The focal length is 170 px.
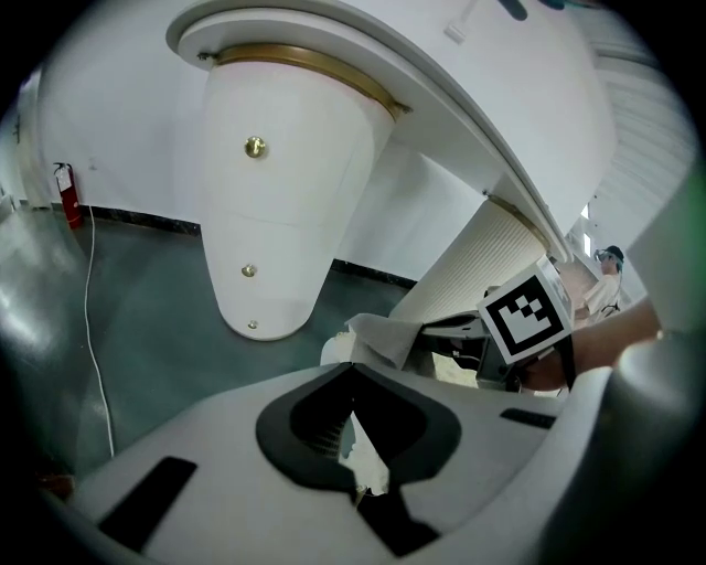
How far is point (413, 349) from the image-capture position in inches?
9.04

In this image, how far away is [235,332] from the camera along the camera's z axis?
532 mm

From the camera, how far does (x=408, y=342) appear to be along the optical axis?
0.22 m

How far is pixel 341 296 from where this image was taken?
2.865ft

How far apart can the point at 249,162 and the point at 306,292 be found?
1.163 feet

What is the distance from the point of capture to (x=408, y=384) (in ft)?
0.25

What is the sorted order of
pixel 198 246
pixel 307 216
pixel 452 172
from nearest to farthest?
pixel 307 216, pixel 452 172, pixel 198 246

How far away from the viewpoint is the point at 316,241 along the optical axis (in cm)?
32.9

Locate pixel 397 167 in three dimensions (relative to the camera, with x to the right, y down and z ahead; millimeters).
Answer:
(200, -505, 620)

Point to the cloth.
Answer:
(382,336)

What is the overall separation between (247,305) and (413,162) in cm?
82.3

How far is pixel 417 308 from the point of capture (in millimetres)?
680

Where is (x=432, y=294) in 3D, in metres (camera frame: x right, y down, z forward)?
(0.321, 0.040, 0.615)

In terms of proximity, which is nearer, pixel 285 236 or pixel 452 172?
pixel 285 236

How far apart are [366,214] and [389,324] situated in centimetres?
66.2

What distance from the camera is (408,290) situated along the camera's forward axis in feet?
3.72

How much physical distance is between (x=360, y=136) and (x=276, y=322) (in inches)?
20.03

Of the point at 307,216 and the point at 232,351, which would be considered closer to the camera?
the point at 307,216
